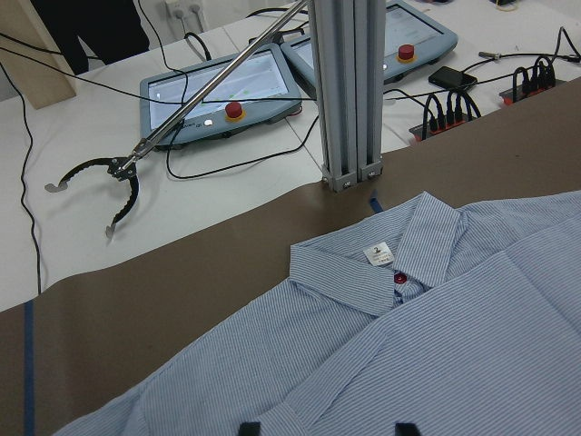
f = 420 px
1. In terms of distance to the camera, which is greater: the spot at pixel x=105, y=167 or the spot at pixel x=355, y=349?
the spot at pixel x=105, y=167
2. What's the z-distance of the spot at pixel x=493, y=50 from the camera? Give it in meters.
0.820 m
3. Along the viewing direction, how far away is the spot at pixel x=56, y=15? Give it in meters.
1.172 m
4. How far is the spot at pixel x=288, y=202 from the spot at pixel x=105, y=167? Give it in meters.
0.428 m
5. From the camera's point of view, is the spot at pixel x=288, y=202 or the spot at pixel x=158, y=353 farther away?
the spot at pixel x=288, y=202
